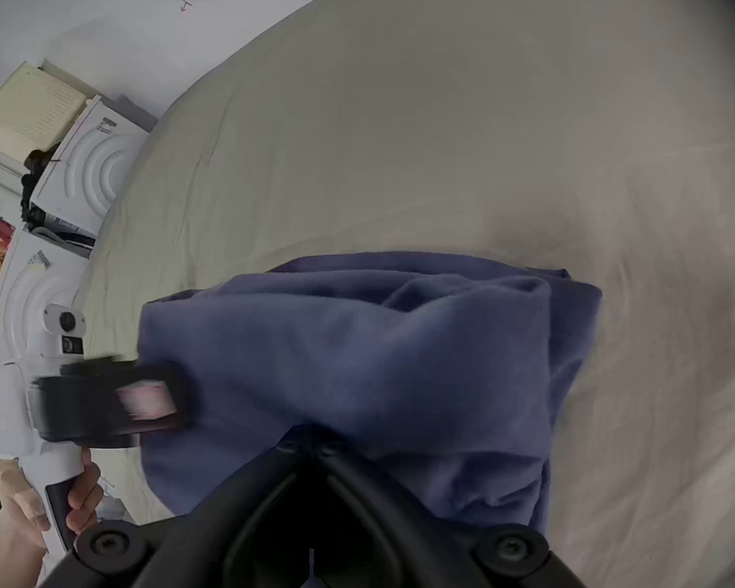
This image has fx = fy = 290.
Tell me how far it is between the spot at (x=243, y=98) and the spot at (x=237, y=369).
A: 40.9 cm B: 61.2 cm
A
Range to the spot at (x=243, y=98)?
A: 48.7 cm B: 23.5 cm C: 33.8 cm
C
which of the spot at (x=114, y=468) and the spot at (x=237, y=369) does the camera see from farther away
A: the spot at (x=114, y=468) B: the spot at (x=237, y=369)
A
